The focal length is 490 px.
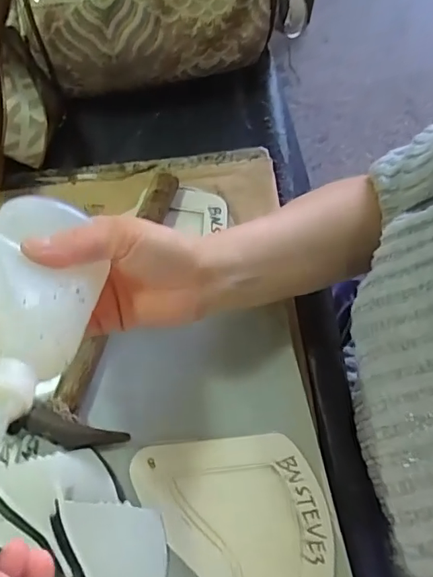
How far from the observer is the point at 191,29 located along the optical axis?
0.43m

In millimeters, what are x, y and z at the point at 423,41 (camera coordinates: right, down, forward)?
(674, -805, 1602)

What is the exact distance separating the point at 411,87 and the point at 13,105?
4.731ft

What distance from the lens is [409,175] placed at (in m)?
0.34

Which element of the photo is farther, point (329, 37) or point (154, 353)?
point (329, 37)

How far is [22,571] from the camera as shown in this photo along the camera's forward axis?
195mm

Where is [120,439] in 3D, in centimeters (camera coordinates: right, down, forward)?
(-6.9, 10.8, 35.9)

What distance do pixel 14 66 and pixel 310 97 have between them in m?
1.17

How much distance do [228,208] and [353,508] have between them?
0.867ft

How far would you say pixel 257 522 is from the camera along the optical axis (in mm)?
353

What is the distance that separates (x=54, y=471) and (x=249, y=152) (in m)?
0.32

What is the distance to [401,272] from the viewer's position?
0.30m

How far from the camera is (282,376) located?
15.40 inches

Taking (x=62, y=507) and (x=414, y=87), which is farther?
(x=414, y=87)

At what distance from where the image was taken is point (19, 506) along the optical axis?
12.58 inches

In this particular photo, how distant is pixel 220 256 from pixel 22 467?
194 mm

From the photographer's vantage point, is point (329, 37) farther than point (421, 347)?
Yes

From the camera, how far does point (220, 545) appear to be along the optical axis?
0.35 metres

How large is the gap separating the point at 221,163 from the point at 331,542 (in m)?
0.33

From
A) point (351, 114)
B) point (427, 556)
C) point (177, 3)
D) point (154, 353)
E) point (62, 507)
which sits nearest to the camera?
point (427, 556)

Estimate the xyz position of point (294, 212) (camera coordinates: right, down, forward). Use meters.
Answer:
(0.058, -0.057, 0.372)

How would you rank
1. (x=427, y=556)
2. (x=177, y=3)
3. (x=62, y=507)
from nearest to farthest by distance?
(x=427, y=556)
(x=62, y=507)
(x=177, y=3)

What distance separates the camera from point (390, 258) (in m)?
0.31
